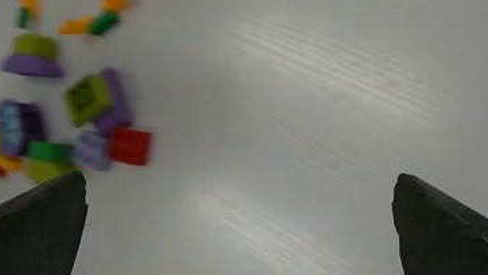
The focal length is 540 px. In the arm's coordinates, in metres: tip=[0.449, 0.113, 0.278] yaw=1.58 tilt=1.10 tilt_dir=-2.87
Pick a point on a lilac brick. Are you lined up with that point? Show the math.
Lilac brick: pixel (89, 155)
Going straight down, the gripper lands at: (423, 199)
Offset right in the picture ≈ -0.305 m
Offset up in the picture ≈ 0.042 m
Picture right, in the arm's axes = (cos(yaw), sin(yaw)) = (cos(1.58), sin(1.58)) = (-0.009, 1.000)
Picture up, in the arm's axes = (-sin(yaw), cos(yaw)) = (-1.000, -0.009)
Move = offset right × picture right + offset up × picture up = -0.305 × (-0.009, 1.000) + 0.042 × (-1.000, -0.009) = (-0.039, -0.305) m
Goal = tip + move = (0.449, 0.113) + (-0.039, -0.305) = (0.410, -0.192) m
Distance to move = √((-0.039)² + (-0.305)²) = 0.307 m
Lined up (within 0.02 m)? 0.307 ≥ 0.02, so no
